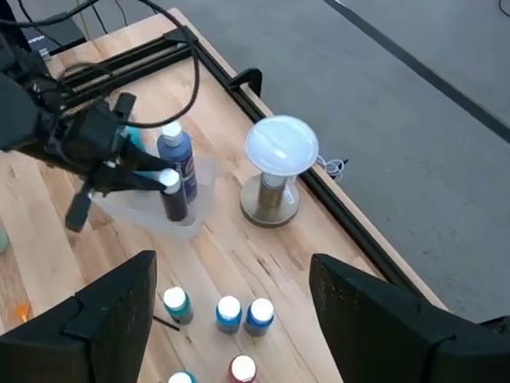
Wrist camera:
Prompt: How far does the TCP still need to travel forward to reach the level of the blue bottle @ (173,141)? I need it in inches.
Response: 16.0 inches

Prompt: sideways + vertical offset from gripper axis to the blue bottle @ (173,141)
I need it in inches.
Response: Left by 2.0 inches and down by 1.6 inches

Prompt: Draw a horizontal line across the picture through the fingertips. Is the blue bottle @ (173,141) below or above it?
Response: Above

